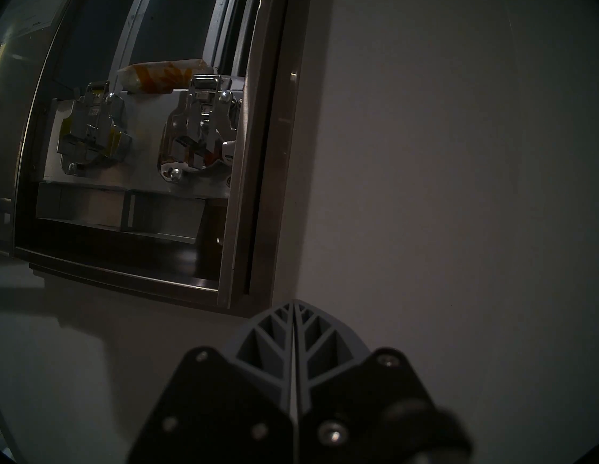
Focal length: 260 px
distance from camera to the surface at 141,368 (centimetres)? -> 28.2
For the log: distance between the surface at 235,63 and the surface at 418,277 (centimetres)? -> 28.0
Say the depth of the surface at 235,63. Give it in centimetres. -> 24.0
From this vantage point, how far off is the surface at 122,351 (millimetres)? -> 283
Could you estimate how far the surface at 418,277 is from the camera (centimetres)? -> 25.8
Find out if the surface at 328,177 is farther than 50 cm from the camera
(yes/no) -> no
